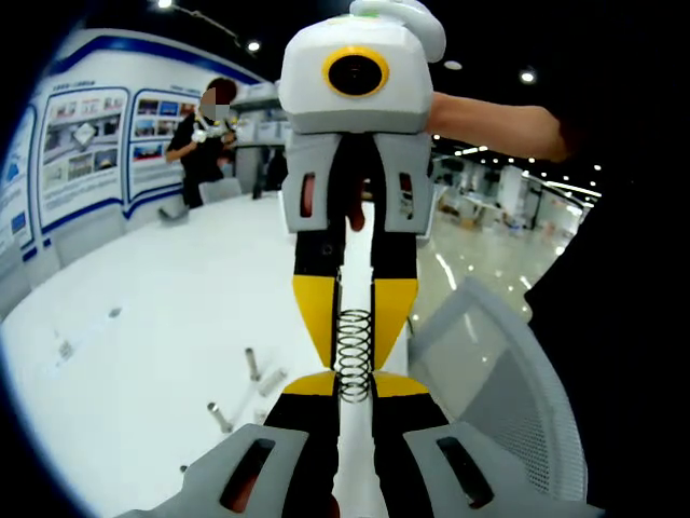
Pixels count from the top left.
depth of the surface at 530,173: 435.7 centimetres
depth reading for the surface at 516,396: 17.3 centimetres
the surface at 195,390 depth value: 22.9 centimetres
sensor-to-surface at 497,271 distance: 280.8 centimetres
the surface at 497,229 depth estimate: 491.7 centimetres
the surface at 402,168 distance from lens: 11.1 centimetres
